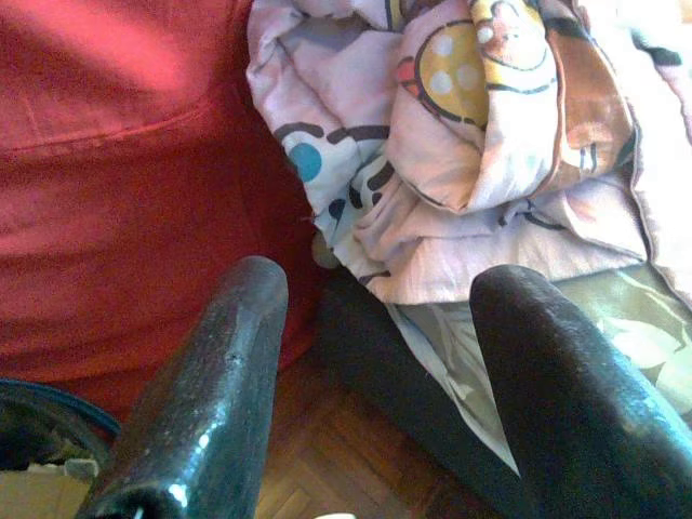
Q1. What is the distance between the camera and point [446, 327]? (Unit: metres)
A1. Approximately 0.377 m.

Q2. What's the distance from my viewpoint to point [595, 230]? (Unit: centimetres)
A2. 28.7 cm.

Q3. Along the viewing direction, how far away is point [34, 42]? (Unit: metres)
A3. The depth is 0.200 m.

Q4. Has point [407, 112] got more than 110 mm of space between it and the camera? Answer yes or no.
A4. yes

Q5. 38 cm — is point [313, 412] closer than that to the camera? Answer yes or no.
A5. no

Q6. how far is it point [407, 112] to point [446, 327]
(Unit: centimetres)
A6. Somewhere around 18.8 cm.

